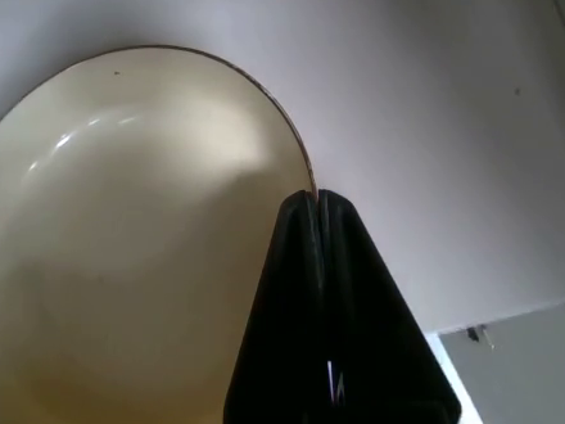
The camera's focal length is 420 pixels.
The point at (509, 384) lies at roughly 32.7cm from the camera.
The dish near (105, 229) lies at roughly 15.9cm from the camera.
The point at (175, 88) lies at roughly 15.2cm from the camera.
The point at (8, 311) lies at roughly 15.2cm from the camera.
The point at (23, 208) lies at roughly 15.9cm from the camera.
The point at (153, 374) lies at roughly 15.1cm from the camera.
